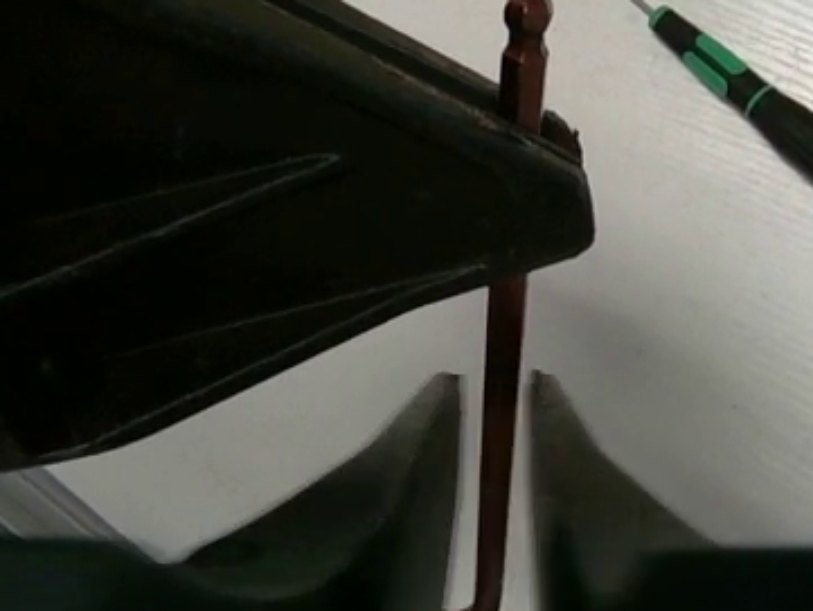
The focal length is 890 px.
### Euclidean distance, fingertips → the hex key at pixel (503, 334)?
I estimate 0.5 inches.

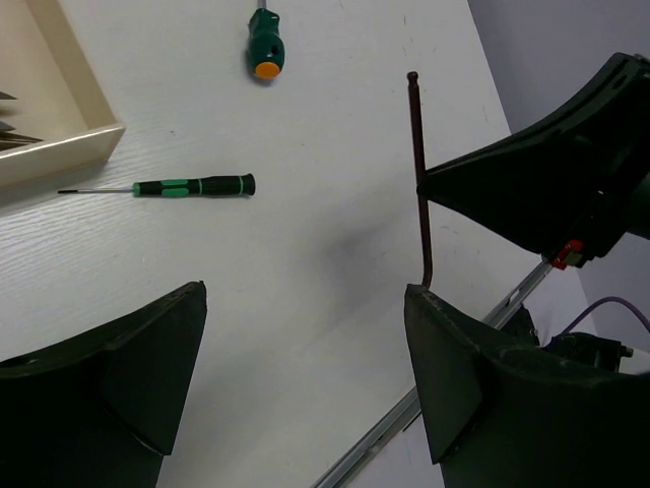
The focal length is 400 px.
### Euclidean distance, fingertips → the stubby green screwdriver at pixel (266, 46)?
I estimate 11.2 inches.

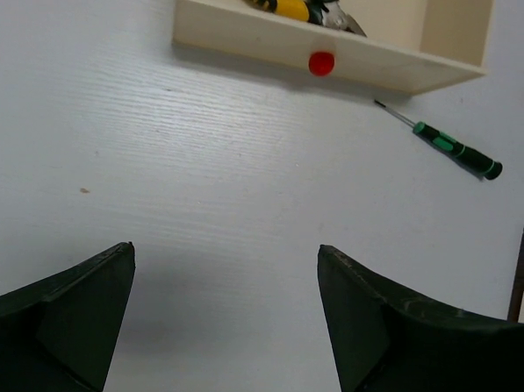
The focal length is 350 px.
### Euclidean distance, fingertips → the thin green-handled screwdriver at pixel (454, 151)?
I estimate 11.1 inches.

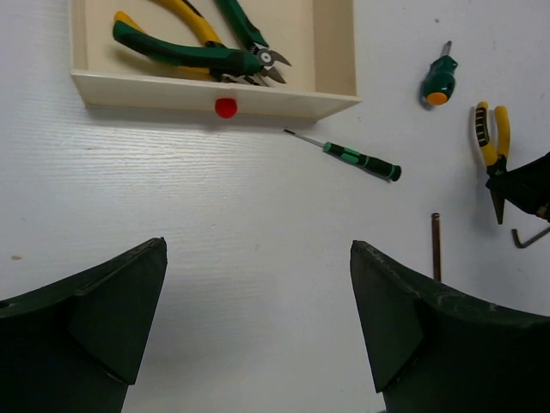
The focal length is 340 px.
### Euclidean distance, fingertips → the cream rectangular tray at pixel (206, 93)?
I estimate 6.3 inches.

